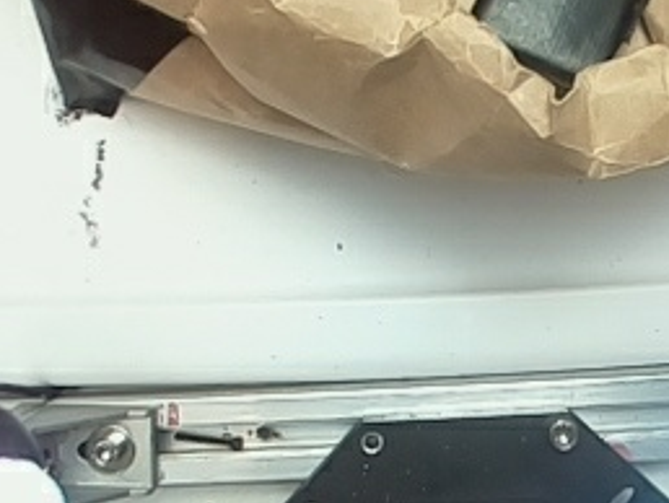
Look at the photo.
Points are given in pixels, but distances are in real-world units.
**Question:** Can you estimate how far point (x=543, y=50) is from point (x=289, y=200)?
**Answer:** 96 mm

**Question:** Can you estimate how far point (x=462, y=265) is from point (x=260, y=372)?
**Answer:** 75 mm

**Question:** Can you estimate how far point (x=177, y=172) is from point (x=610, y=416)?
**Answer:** 163 mm

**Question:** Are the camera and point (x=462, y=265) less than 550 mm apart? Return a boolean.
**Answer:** True

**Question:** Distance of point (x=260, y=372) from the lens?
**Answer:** 287 mm

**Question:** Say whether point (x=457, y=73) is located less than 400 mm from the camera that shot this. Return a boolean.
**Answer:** True

